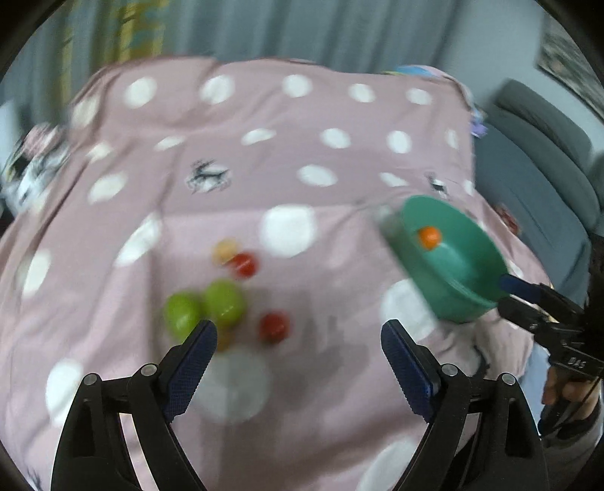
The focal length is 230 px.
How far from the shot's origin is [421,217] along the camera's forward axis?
13.30 inches

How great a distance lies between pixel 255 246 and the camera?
10.87 inches

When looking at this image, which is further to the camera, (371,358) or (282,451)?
(371,358)

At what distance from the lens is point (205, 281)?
23.2cm

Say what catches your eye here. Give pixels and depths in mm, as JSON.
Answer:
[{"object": "cloth", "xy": [340, 113], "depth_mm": 538}]

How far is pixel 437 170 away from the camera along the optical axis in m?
0.579

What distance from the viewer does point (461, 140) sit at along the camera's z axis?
554mm

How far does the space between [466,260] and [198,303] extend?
1.357ft

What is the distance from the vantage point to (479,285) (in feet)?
0.986

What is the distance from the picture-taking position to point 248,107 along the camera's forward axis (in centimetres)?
46.4

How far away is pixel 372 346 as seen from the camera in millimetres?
218

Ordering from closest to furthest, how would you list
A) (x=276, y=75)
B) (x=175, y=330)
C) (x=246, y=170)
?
(x=175, y=330) → (x=246, y=170) → (x=276, y=75)

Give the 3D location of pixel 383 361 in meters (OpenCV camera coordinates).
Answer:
(0.085, 0.105, 0.208)

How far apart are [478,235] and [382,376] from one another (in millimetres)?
296

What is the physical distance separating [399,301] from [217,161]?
14.87 inches

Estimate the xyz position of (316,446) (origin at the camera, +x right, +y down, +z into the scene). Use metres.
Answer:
(0.013, 0.156, 0.145)

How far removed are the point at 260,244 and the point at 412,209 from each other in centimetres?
22.8

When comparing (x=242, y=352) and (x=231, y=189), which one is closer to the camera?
(x=242, y=352)
